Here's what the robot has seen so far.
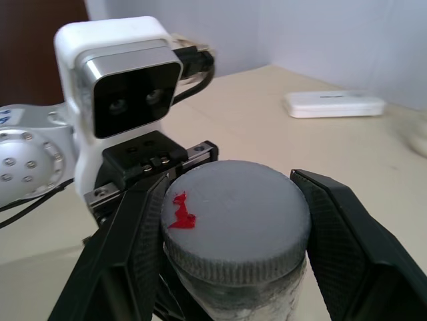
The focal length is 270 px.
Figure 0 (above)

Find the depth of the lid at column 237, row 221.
It's about 80 mm away.
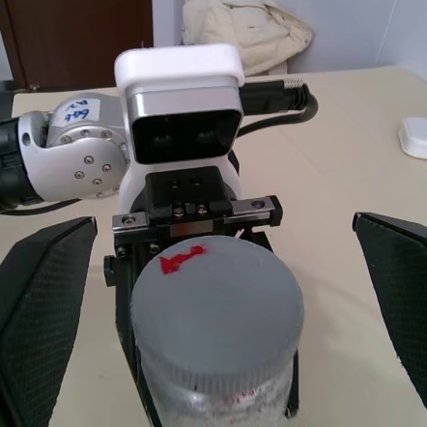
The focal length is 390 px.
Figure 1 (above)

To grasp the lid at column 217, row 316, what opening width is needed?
It measures about 45 mm.
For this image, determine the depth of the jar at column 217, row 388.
89 mm, roughly.
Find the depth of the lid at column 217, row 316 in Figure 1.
Somewhere near 98 mm.
